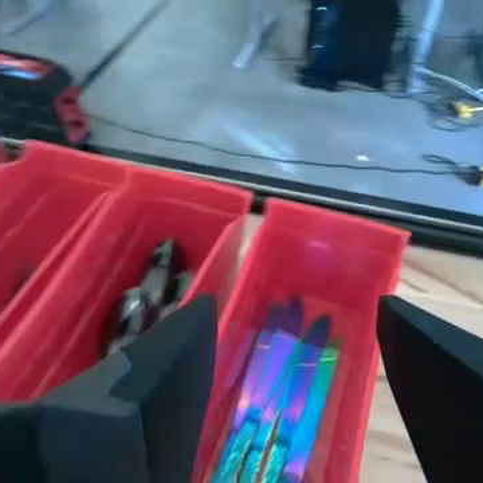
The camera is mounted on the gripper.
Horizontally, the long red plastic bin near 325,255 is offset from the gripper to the right.
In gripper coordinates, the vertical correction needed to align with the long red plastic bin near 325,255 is 0.073 m down.
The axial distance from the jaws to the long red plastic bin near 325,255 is 0.214 m.
